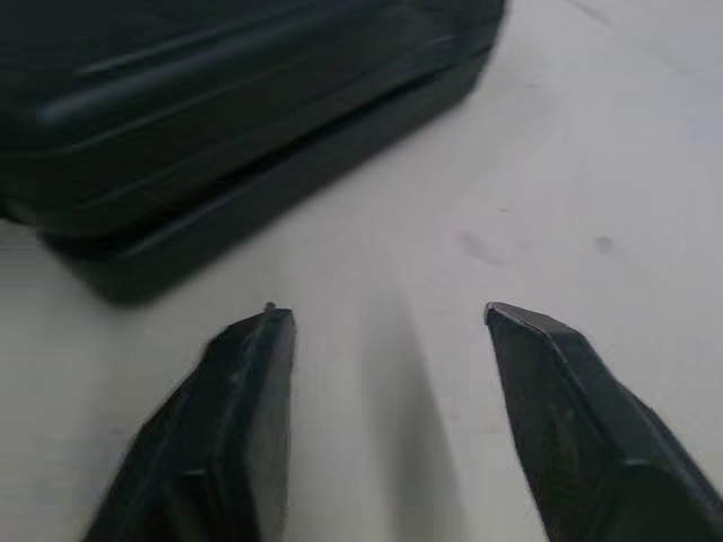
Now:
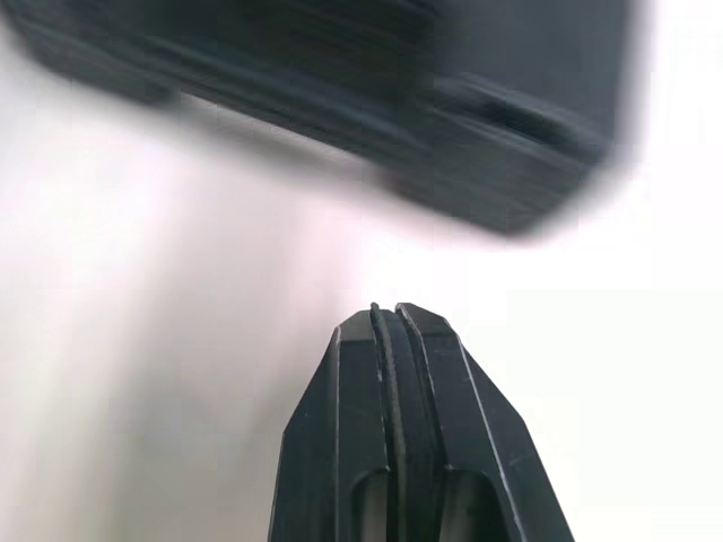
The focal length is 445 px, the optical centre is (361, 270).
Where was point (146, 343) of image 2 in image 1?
[70, 386]
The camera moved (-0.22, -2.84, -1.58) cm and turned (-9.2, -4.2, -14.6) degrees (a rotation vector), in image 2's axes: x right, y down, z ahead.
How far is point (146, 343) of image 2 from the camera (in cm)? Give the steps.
Match in image 1: (70, 386)
Lens distortion: small
Corrected for the turn = (70, 386) rotated by (9.2, 4.2, 14.6) degrees = (109, 242)
Disparity in y = 242 − 343 = -101 px
Pixels from centre = 242 − 270 = -28 px
Depth = (focal length × move down − pixels from centre × move ahead) / disparity = (445 × (-2.84) − (-28) × (-1.58)) / (-101) = (-1263.8 − 44.24) / (-101) = -1308.04 / (-101) = 13.0 cm
